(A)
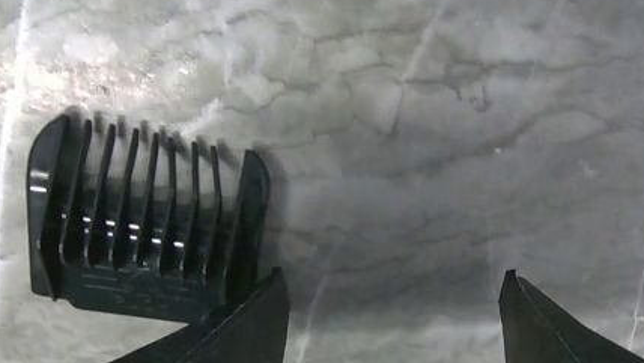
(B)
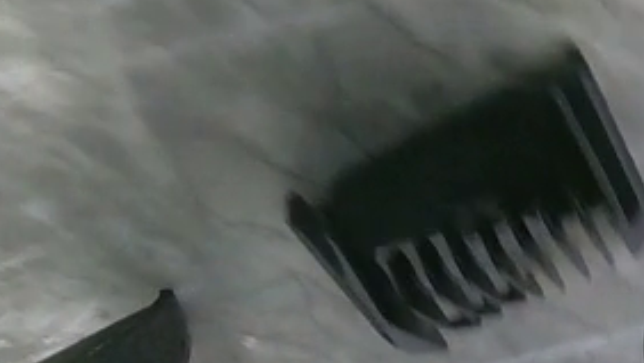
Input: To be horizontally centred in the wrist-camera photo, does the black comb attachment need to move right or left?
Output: left
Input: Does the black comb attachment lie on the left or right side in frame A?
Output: left
